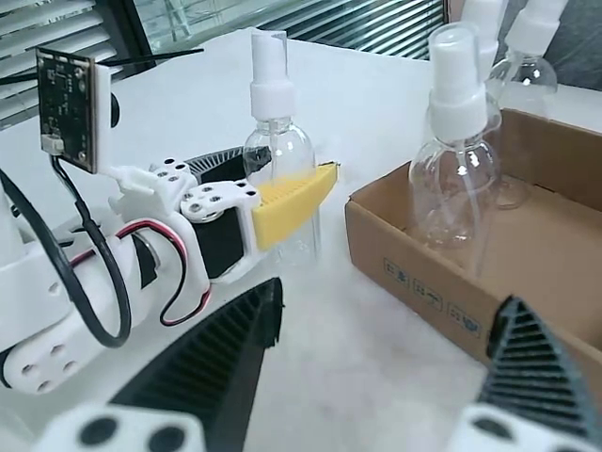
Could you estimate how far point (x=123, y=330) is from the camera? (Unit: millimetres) 171 millimetres or so.
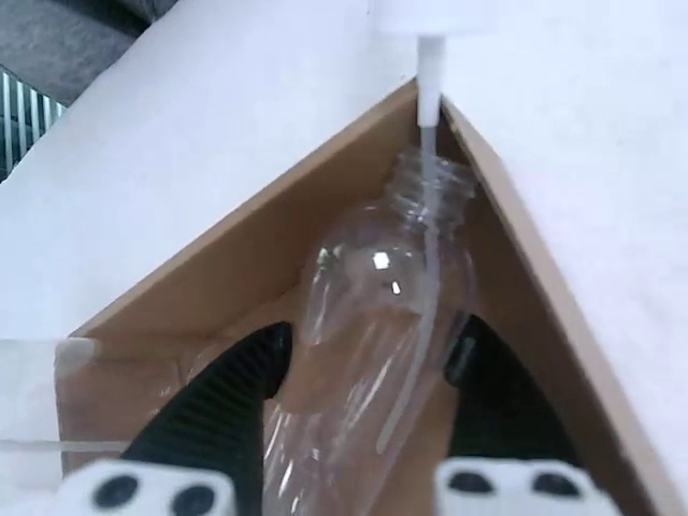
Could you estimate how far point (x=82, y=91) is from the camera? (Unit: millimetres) 317 millimetres or so.
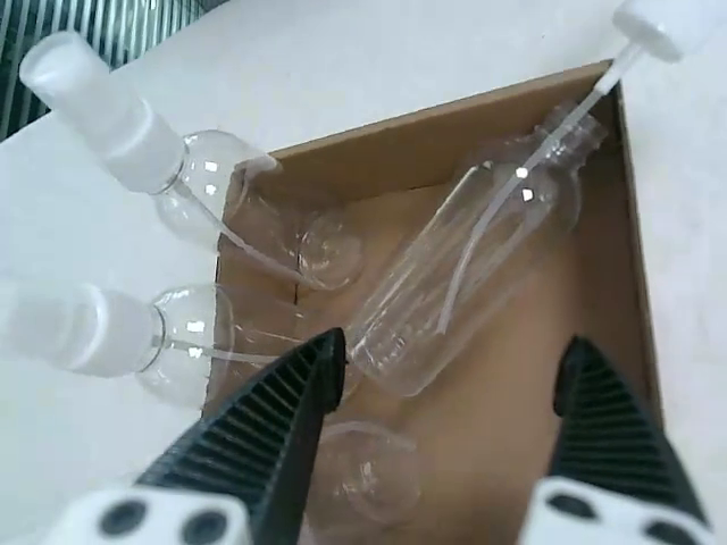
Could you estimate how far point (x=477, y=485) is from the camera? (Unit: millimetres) 194 millimetres or so.
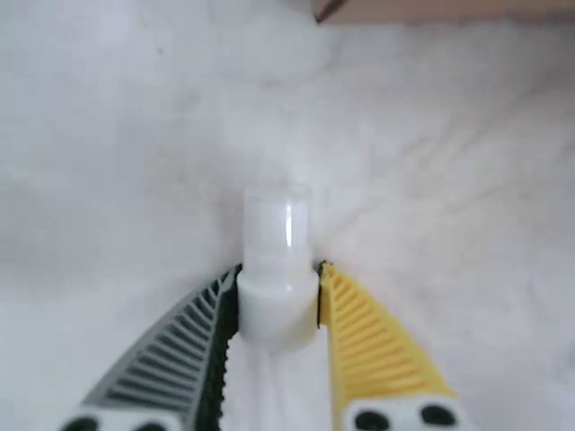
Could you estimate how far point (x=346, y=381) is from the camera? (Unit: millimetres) 82 millimetres or so.
